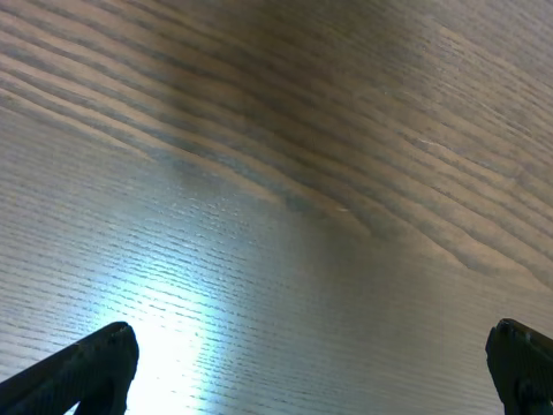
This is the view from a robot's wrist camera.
how far away is the spot at pixel column 483, row 306 from the camera in this shot
Report lengths in meters. Number only.
=> 0.26
depth from camera for the spot at pixel column 411, row 190
Report lengths in meters. Number only.
=> 0.24
Is the spot at pixel column 17, row 156 nearer than 0.09 metres to the camera or not? (yes/no)
=> No.
How much distance separates the camera from the spot at pixel column 305, row 115 in meters? Number only.
=> 0.22
How far does the camera sit from the spot at pixel column 184, row 189 in meters? Number only.
=> 0.22
The spot at pixel column 277, row 186 is how far from the camera in meters? Number only.
=> 0.23
